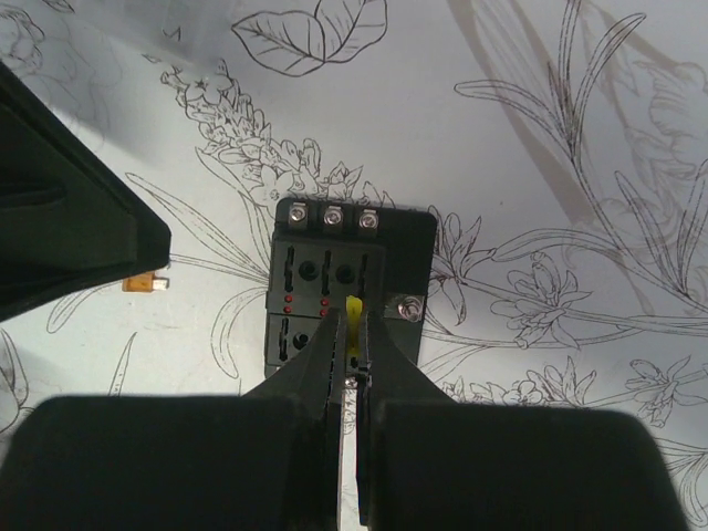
Prompt: From where this photo was taken, how far away is the point at (96, 70)? A rough figure will do.
Response: around 0.18 m

Prompt: depth from camera for the point at (398, 43)
A rough figure will do.
Response: around 0.18 m

Prompt: How far away does the point at (43, 21) sit from the point where this was shot? A rough figure will do.
Response: around 0.18 m

